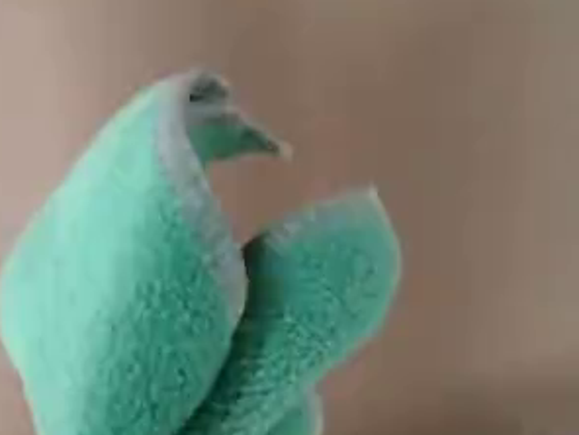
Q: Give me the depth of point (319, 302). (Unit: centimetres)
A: Looks like 13.7 cm.
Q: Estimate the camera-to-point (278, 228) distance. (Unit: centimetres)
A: 14.5 cm.
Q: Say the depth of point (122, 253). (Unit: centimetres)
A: Roughly 12.2 cm from the viewpoint.
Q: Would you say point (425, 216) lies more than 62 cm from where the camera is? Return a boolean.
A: false
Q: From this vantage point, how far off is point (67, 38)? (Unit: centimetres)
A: 39.0 cm from the camera.
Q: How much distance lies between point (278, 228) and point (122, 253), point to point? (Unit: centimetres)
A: Somewhere around 3.4 cm.
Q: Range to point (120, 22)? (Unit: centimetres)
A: Roughly 38.8 cm from the viewpoint.
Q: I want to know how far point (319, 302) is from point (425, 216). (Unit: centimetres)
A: Just about 27.2 cm.
